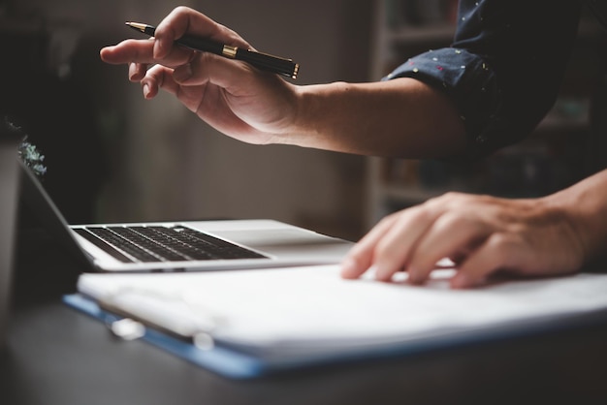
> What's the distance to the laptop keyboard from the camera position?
841mm
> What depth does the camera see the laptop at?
853mm
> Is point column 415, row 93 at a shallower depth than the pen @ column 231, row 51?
No
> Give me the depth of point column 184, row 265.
754mm
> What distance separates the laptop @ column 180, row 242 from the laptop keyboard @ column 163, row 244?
17mm
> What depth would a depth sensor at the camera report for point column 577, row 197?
778mm
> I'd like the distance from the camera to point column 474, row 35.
1074mm
